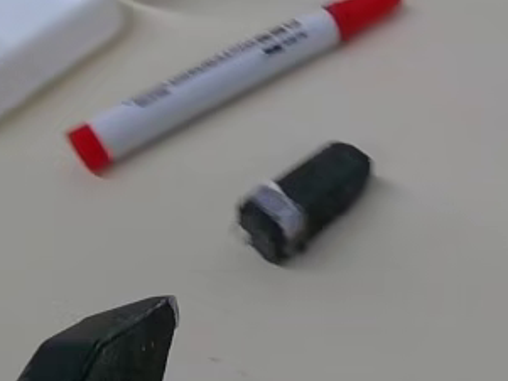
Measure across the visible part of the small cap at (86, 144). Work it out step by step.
Physical span ≈ 1.5 cm
Opposite edges: (75, 128), (104, 169)
Apparent span = sqrt((104 - 75)^2 + (169 - 128)^2) = 50 px
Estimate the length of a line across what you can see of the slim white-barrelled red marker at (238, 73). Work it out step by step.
Physical span ≈ 1.5 cm
Opposite edges: (226, 49), (247, 89)
Apparent span = sqrt((247 - 226)^2 + (89 - 49)^2) = 45 px
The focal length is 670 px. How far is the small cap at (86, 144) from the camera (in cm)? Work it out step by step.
Distance from the camera = focal length * physical span / apparent span = 670 * 1.5 / 50 = 20.1 cm
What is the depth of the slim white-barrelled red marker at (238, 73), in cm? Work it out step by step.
Distance from the camera = focal length * physical span / apparent span = 670 * 1.5 / 45 = 22.3 cm
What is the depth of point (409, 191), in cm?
19.5
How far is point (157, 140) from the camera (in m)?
0.21
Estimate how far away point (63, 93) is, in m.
0.23
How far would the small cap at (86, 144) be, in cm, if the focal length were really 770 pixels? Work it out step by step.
Distance from the camera = focal length * physical span / apparent span = 770 * 1.5 / 50 = 23.1 cm
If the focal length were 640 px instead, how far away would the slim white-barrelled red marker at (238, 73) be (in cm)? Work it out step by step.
Distance from the camera = focal length * physical span / apparent span = 640 * 1.5 / 45 = 21.3 cm
